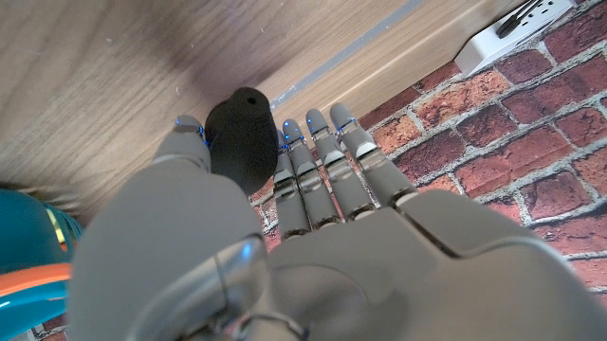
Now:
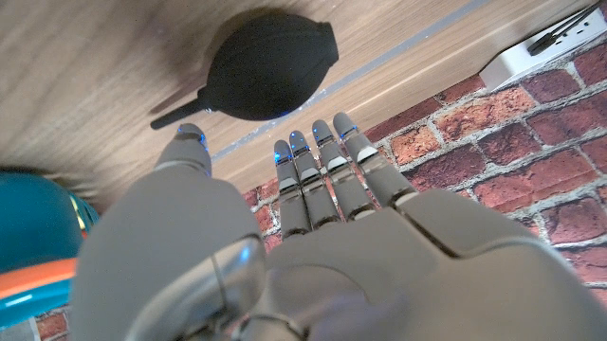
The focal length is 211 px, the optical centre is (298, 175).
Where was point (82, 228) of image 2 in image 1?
[62, 241]
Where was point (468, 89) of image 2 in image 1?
[444, 76]
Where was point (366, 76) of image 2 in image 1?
[334, 69]
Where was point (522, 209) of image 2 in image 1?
[501, 188]
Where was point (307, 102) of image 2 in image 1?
[279, 100]
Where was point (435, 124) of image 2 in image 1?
[415, 113]
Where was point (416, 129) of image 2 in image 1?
[397, 119]
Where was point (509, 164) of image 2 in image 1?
[487, 145]
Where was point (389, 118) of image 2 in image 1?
[370, 111]
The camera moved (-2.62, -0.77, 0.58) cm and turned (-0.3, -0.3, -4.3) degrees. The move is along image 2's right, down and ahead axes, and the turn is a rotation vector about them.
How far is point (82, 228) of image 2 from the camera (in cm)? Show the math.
In image 1: (62, 241)
Lens distortion: small
With the camera's turn undone = (62, 241) rotated by (0.3, 0.3, 4.3) degrees = (61, 222)
Disparity in x = 61 - 82 = -21 px
Pixels from centre = 61 - 298 = -237 px
Depth = (focal length * move right - pixels from centre * move ahead) / disparity = (211 * (-2.62) - (-237) * 0.58) / (-21) = (-552.82 - (-137.46)) / (-21) = -415.36 / (-21) = 19.8 cm
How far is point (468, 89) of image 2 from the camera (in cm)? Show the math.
In image 1: (444, 76)
Lens distortion: small, but non-square pixels can throw off triangulation
Estimated depth ≈ 43.5 cm
